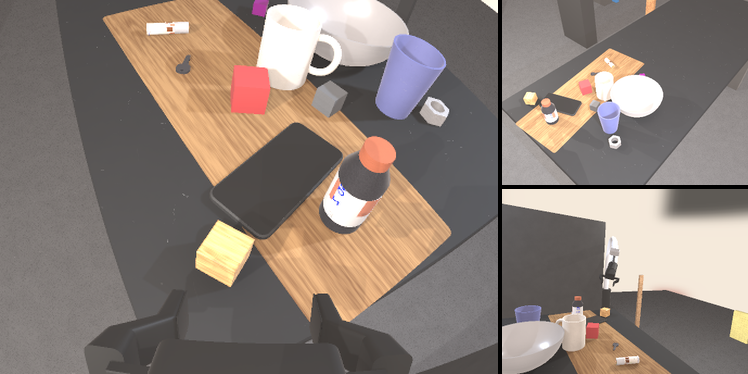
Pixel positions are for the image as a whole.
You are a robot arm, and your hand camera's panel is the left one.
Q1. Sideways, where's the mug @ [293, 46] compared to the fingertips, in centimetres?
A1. Roughly 4.9 centimetres to the right for the mug @ [293, 46].

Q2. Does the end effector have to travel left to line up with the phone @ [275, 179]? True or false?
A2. False

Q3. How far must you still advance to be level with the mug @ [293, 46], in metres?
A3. 0.312 metres.

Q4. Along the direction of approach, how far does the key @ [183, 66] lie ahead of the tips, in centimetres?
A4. About 35.9 centimetres along the axis.

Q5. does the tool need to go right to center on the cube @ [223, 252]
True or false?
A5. False

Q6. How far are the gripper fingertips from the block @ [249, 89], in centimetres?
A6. Around 30.6 centimetres to the block @ [249, 89].

